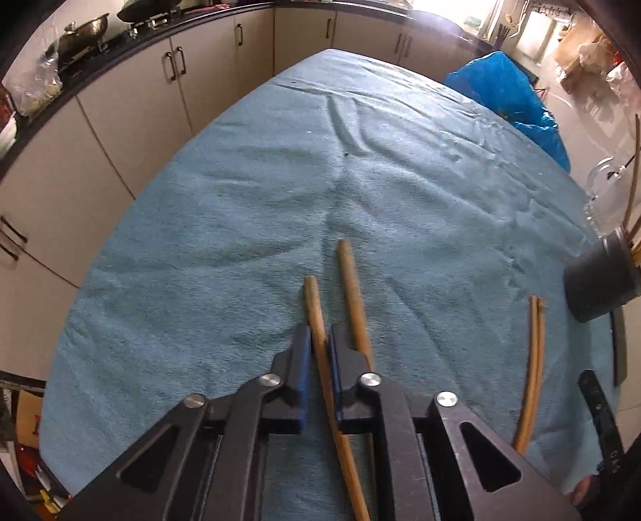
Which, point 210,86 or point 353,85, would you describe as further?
point 210,86

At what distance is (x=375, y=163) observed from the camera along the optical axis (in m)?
0.189

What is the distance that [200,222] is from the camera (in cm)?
14.7

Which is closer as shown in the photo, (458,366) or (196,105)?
(458,366)

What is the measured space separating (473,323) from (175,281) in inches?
7.60

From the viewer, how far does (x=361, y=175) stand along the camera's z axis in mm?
179

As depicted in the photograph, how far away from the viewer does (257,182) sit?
0.543 feet

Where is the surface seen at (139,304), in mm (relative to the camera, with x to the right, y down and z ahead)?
(-109, 22, 120)

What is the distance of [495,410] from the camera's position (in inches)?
4.51

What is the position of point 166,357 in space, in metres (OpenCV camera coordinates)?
(-0.084, 0.049, 0.111)

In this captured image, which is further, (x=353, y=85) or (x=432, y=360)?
(x=353, y=85)

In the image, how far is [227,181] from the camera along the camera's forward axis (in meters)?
0.163

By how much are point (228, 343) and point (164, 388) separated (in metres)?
0.048

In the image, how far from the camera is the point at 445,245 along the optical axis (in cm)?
16.2

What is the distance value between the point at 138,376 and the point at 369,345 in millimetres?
133

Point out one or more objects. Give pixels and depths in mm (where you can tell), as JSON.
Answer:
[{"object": "blue cloth", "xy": [240, 209], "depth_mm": 155}, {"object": "wooden chopstick", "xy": [315, 309], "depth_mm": 130}, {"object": "blue bag", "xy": [509, 92]}]

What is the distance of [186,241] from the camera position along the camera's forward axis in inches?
5.52

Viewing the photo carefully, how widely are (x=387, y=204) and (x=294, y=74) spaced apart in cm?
24.5
